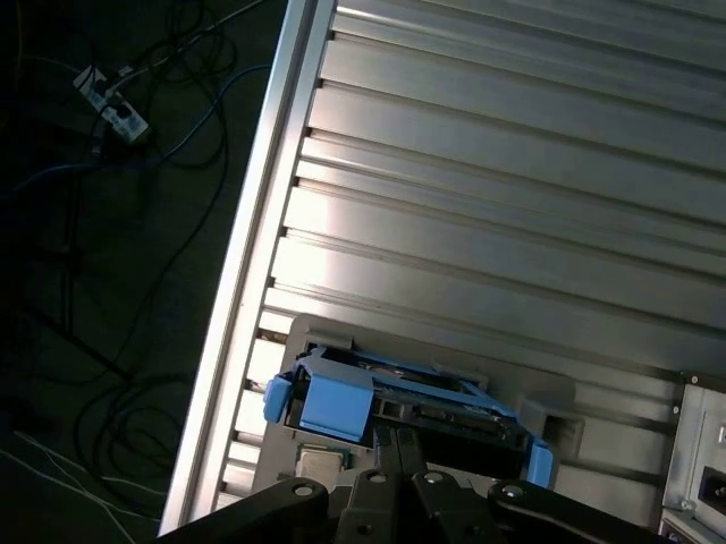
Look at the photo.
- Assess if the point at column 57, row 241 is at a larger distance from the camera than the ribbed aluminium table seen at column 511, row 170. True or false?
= True
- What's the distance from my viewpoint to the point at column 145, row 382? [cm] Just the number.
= 115.7
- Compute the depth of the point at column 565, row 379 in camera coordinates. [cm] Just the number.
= 33.5
